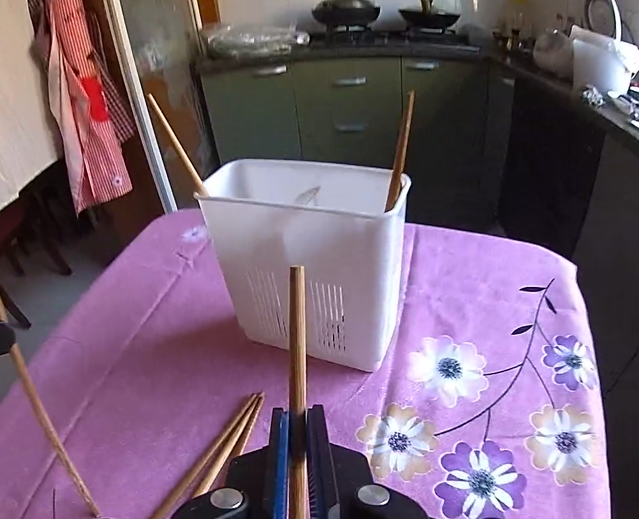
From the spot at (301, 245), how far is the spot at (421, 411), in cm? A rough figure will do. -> Best guess: 16 centimetres.
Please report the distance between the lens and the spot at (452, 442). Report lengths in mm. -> The depth is 264 millimetres.
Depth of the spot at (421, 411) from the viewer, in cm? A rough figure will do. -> The depth is 29 centimetres.
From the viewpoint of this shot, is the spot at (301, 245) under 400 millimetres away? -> Yes.
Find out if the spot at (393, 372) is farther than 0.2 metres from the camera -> Yes.
